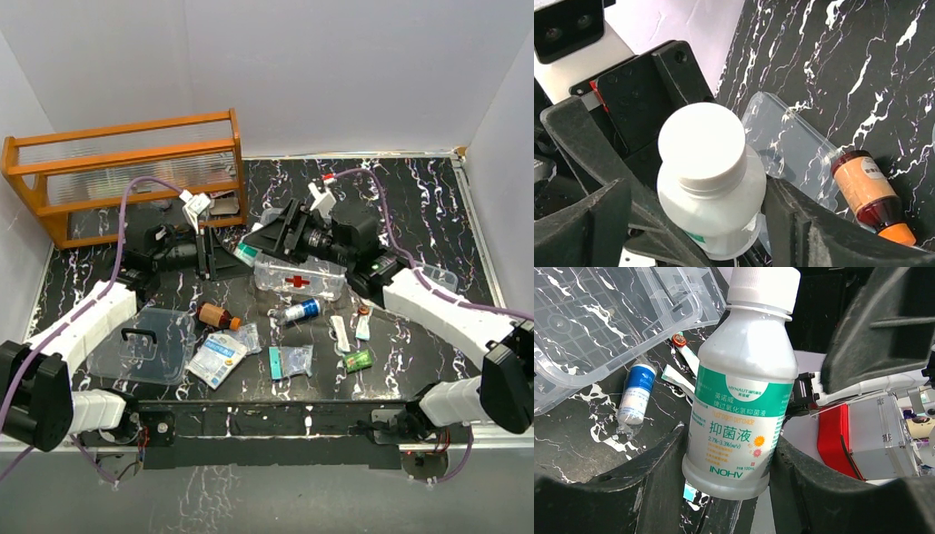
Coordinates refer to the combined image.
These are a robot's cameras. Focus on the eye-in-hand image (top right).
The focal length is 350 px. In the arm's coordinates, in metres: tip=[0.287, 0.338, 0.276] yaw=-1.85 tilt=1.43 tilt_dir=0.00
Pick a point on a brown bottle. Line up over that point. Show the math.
Brown bottle: pixel (870, 195)
Spot straight below the gripper: (697, 184)
Gap right in the picture ≈ -0.076 m, after correcting for the viewing angle (in raw pixels, the point is right of the landing spot)
Gap up in the picture ≈ 0.036 m, after correcting for the viewing angle (in raw pixels, the point is below the landing spot)
Picture right, in the arm's axes = (cos(yaw), sin(yaw)) = (cos(-1.85), sin(-1.85)) = (-0.276, -0.961)
Picture up, in the arm's axes = (-sin(yaw), cos(yaw)) = (0.961, -0.276)
Move = gap right × picture right + gap up × picture up = -0.076 × (-0.276, -0.961) + 0.036 × (0.961, -0.276) = (0.056, 0.063) m
Goal = tip + move = (0.287, 0.338) + (0.056, 0.063) = (0.343, 0.401) m
Distance to move = √(0.056² + 0.063²) = 0.084 m
Lined up before the move (within 0.02 m)? 0.084 ≥ 0.02, so no
